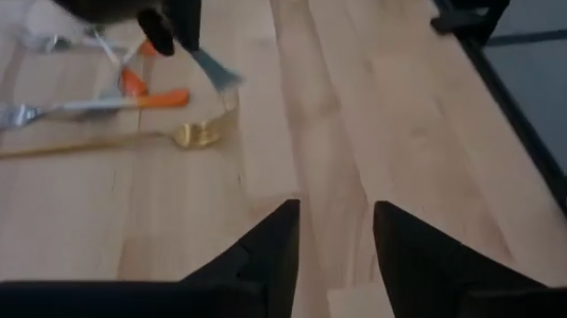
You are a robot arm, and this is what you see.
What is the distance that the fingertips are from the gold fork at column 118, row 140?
It measures 262 mm.
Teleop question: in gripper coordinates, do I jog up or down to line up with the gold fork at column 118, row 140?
It's down.
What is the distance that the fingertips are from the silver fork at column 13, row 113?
It measures 355 mm.
